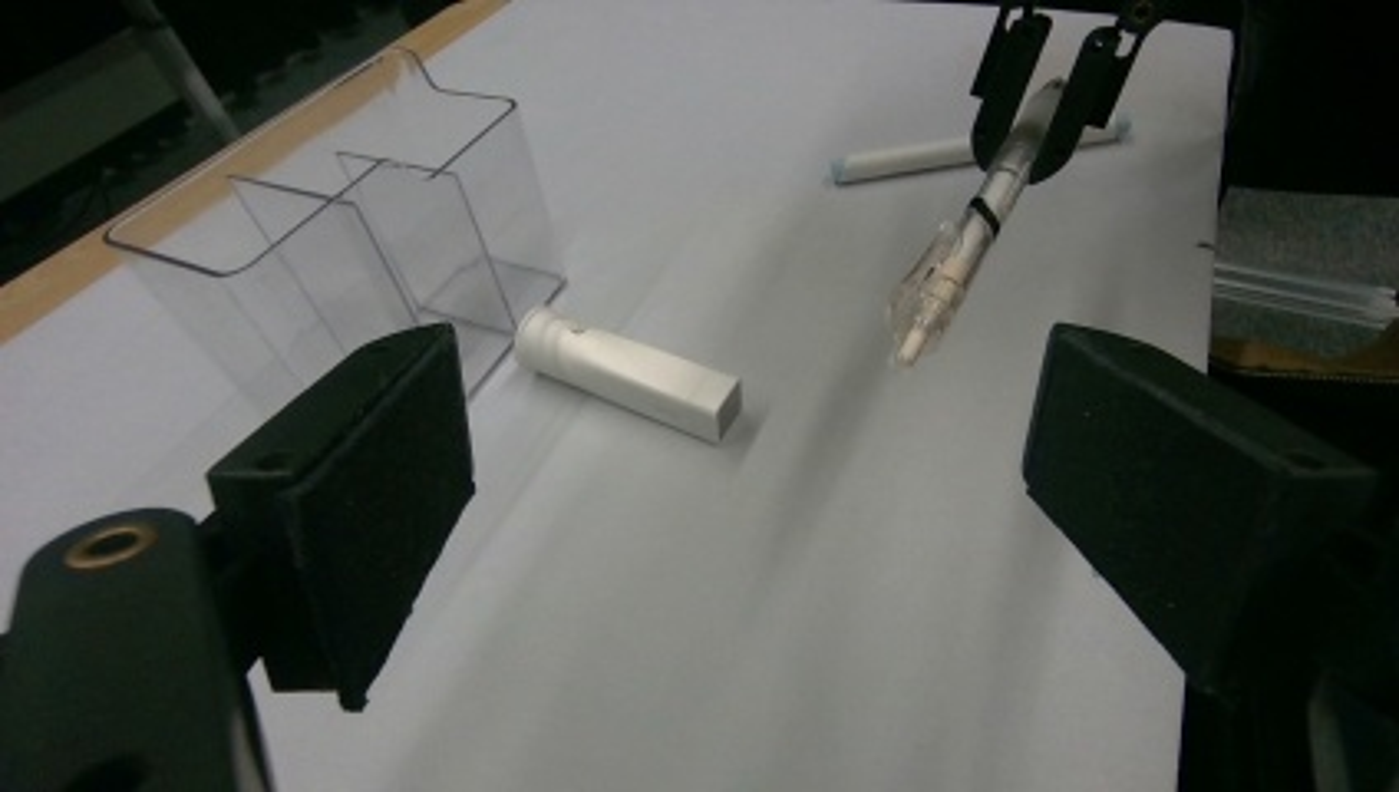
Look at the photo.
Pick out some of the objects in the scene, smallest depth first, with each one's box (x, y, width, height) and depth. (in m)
1. clear plastic organizer: [106, 50, 458, 356], 0.222 m
2. white rectangular tube: [515, 307, 227, 135], 0.248 m
3. white marker: [831, 116, 301, 69], 0.349 m

